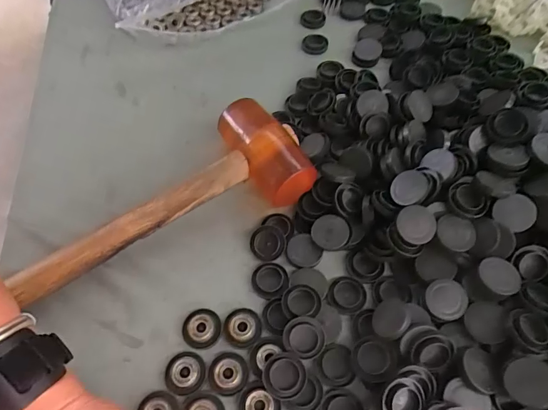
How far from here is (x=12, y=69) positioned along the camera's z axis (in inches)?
59.97

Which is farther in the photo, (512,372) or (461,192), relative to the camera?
(461,192)

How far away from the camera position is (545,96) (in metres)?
0.406

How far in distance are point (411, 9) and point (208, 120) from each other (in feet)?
1.008

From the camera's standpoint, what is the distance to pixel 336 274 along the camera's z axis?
0.365 meters

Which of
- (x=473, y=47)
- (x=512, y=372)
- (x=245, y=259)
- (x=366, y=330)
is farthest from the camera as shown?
(x=473, y=47)

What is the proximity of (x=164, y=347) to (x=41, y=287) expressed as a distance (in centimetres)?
11.5

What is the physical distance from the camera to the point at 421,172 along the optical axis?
14.00 inches

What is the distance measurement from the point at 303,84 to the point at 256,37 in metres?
0.104

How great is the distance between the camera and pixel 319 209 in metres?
0.378

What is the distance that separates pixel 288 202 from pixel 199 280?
0.112 metres

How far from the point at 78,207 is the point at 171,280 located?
0.465 feet

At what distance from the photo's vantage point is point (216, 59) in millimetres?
514

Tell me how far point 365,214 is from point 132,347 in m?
0.230

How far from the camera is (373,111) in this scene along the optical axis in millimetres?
417

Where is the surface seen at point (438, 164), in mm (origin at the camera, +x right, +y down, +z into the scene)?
(145, -36, 358)

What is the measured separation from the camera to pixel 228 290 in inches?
14.18

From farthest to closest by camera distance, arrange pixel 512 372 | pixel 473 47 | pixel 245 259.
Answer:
1. pixel 473 47
2. pixel 245 259
3. pixel 512 372

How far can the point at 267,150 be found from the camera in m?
0.379

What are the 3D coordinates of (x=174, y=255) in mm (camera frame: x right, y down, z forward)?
(-94, 48, 384)

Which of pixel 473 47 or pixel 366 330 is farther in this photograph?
pixel 473 47

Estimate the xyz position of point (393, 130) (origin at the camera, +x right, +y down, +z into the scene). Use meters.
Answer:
(0.119, -0.075, 0.404)
